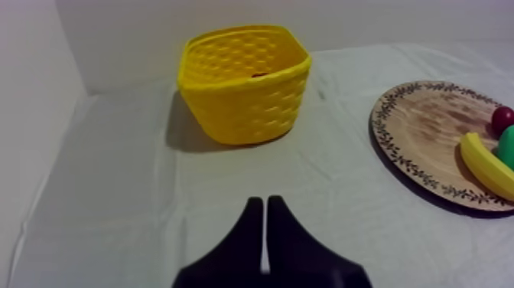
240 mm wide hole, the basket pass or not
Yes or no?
yes
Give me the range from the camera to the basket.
The scene depth at the basket is 369 mm.
